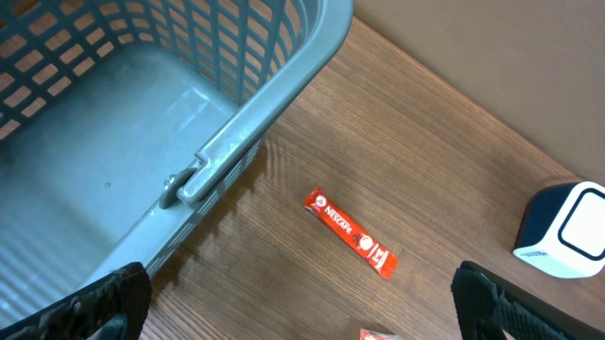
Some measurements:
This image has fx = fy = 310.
Figure out whether the slim red foil snack stick at (381, 259) lies left or right of the hand.
a) left
b) right
b
Estimate how much forward motion is left before the fingertips draw even with the grey basket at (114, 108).
a) 56 centimetres
b) 31 centimetres
b
to reach the grey basket do the jaws go right?
a) No
b) Yes
a
How much farther forward along the approach axis is the slim red foil snack stick at (381, 259) than the fingertips?
a) 11 centimetres
b) 25 centimetres
c) 17 centimetres
b
